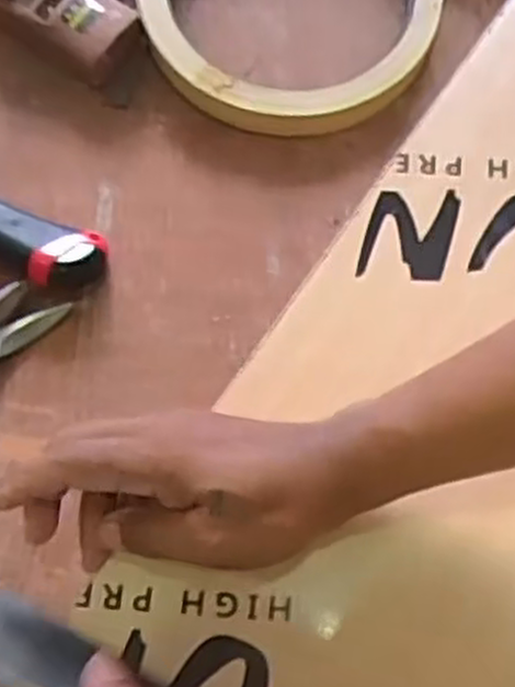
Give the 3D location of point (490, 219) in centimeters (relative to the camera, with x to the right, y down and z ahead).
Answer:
(13.1, -6.9, 49.5)

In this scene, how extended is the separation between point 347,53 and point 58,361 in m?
0.26

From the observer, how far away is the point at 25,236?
1.637 ft

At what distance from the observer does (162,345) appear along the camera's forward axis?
505 mm

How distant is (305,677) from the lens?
39.9cm

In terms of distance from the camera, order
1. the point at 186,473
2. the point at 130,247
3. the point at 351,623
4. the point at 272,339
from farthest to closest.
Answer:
the point at 130,247, the point at 272,339, the point at 351,623, the point at 186,473

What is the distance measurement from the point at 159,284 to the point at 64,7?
17.9 cm

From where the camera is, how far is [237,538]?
0.36m

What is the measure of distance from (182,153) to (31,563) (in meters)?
0.26

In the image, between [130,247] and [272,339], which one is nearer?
[272,339]

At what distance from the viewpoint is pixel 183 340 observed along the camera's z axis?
0.51m

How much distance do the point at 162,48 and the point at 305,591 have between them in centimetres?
32.9

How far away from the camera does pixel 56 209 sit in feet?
1.75

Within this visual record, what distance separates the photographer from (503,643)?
0.41 m

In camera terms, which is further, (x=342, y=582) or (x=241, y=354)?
(x=241, y=354)

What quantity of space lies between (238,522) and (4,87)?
33.9cm

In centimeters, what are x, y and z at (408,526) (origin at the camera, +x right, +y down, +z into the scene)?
(7.6, 9.2, 42.6)

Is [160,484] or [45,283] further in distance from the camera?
[45,283]

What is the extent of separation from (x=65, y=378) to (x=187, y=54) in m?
0.21

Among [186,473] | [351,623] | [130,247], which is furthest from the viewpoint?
[130,247]

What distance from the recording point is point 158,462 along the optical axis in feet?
1.21

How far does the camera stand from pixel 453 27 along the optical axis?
56.7 cm

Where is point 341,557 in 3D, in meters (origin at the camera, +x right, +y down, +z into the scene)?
(0.042, 0.107, 0.422)
